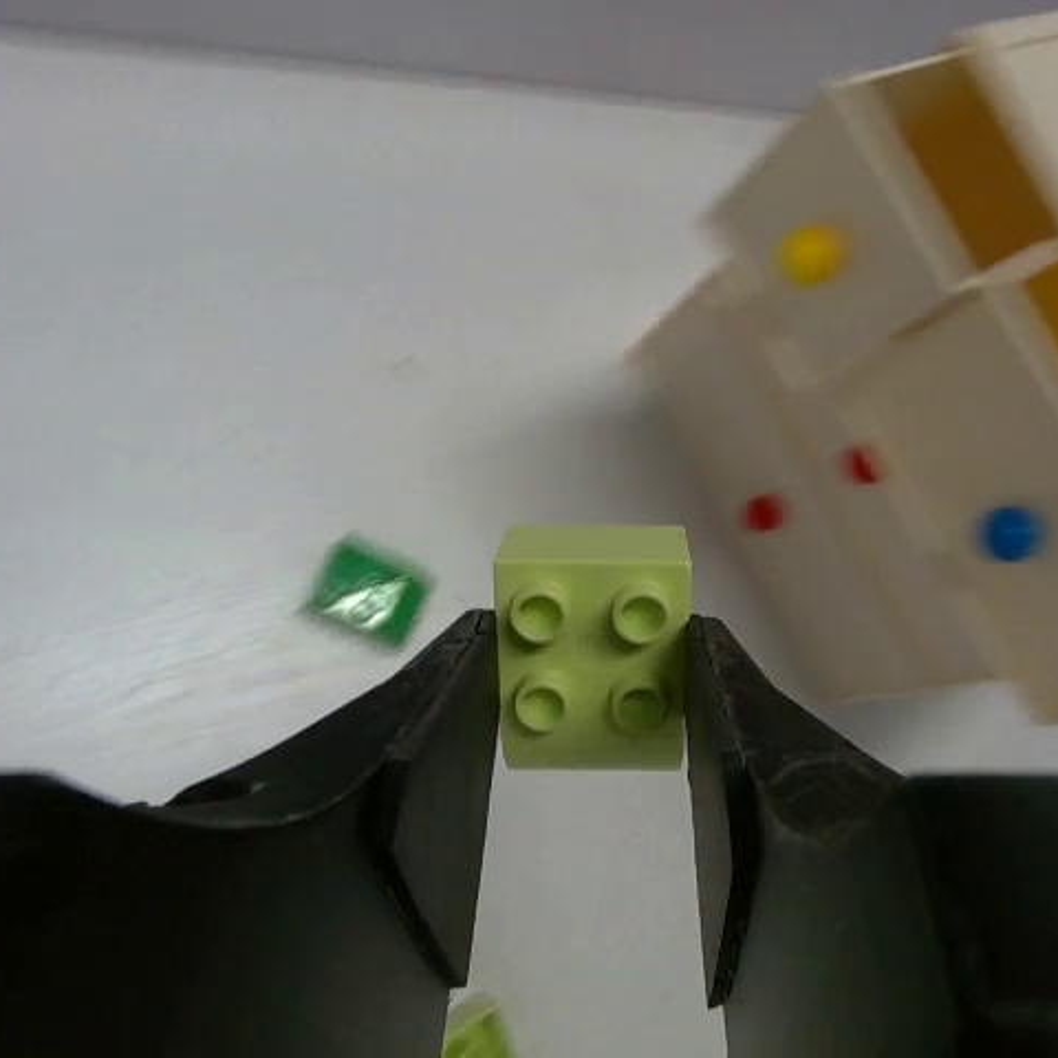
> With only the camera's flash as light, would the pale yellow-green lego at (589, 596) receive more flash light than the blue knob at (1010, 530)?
yes
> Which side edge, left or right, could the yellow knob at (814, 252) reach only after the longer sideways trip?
left
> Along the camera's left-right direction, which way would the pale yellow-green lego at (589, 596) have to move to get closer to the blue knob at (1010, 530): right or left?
right
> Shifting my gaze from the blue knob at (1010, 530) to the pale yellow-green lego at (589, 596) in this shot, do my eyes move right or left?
left
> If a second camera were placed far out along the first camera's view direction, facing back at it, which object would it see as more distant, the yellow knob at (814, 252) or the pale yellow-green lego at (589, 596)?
the pale yellow-green lego
